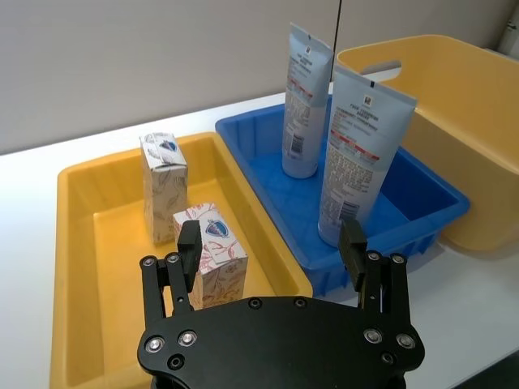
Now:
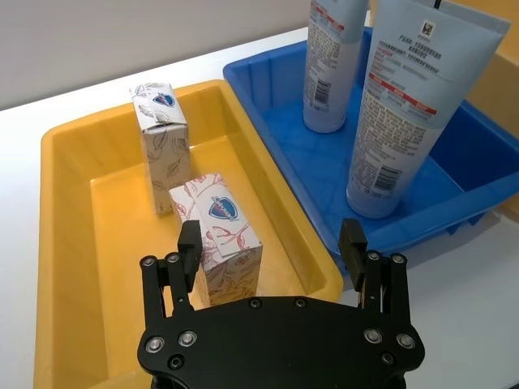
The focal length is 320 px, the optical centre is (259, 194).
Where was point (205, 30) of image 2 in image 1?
[199, 92]
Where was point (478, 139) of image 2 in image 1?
[420, 183]
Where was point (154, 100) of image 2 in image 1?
[160, 145]
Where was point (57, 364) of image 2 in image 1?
[69, 360]
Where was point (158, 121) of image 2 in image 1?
[164, 162]
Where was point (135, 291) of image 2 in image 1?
[132, 310]
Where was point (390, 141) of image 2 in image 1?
[348, 181]
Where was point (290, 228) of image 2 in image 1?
[270, 251]
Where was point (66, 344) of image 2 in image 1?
[75, 346]
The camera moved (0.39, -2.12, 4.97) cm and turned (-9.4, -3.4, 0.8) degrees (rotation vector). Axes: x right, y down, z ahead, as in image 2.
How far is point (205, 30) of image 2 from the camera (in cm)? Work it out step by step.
In image 1: (199, 92)
Lens distortion: small
Corrected for the turn = (199, 92) rotated by (9.4, 3.4, -0.8) degrees = (213, 33)
Parallax in x = 213 - 205 = 8 px, too small to triangulate
Estimated depth ~ 44.9 cm
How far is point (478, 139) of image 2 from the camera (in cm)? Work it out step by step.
In image 1: (420, 183)
Lens distortion: small
Corrected for the turn = (420, 183) rotated by (9.4, 3.4, -0.8) degrees = (448, 126)
Parallax in x = 448 - 478 = -30 px
Pixels from centre = 448 - 259 = 189 px
Depth = (focal length * move right - pixels from centre * move ahead) / parallax = (320 * 0.39 - 189 * 4.97) / (-30) = (124.8 - 939.33) / (-30) = -814.53 / (-30) = 27.2 cm
